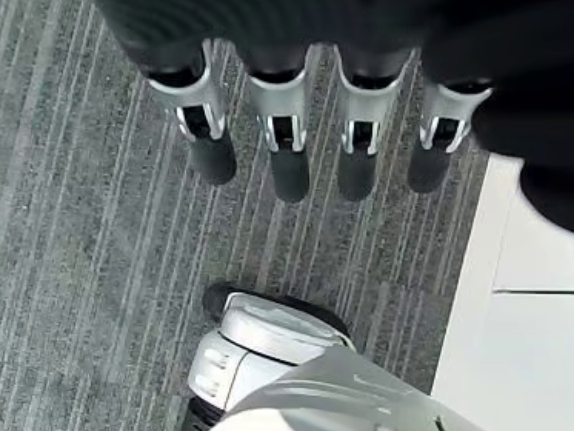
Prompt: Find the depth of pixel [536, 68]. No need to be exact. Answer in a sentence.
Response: The photo places pixel [536, 68] at a depth of 2 inches.

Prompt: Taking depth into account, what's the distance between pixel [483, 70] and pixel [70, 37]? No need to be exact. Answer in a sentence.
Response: The estimated distance from pixel [70, 37] to pixel [483, 70] is 26 inches.

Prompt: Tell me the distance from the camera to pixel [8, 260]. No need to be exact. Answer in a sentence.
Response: The photo places pixel [8, 260] at a depth of 24 inches.

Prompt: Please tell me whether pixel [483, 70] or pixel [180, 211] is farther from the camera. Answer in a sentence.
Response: Of the pair pixel [483, 70] and pixel [180, 211], the one farther out is pixel [180, 211].

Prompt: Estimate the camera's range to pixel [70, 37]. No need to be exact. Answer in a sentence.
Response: The camera is separated from pixel [70, 37] by 25 inches.

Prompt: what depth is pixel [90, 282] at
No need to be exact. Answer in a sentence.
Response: The estimated depth of pixel [90, 282] from the camera is 24 inches.

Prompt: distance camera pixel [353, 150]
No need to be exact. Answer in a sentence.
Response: The depth of pixel [353, 150] is 7 inches.

